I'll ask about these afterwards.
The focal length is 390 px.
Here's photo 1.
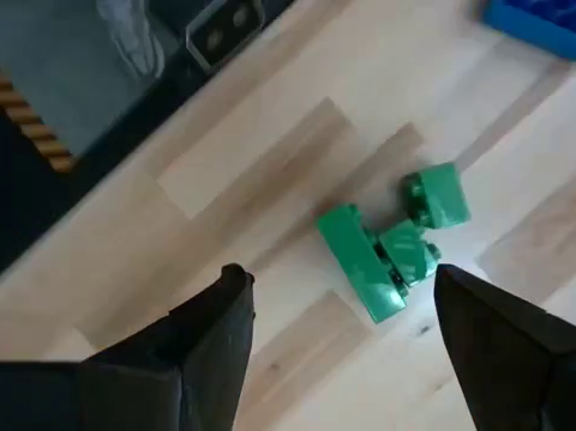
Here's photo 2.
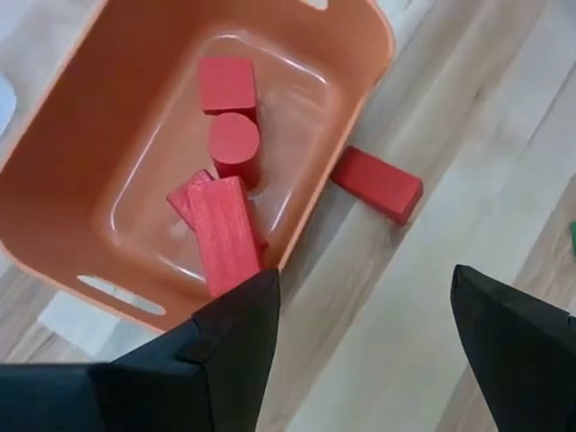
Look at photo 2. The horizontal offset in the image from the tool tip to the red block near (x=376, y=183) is 22 millimetres right.
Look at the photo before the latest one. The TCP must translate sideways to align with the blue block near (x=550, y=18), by 120 millimetres right.
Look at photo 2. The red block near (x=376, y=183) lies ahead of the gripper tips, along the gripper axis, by 167 millimetres.
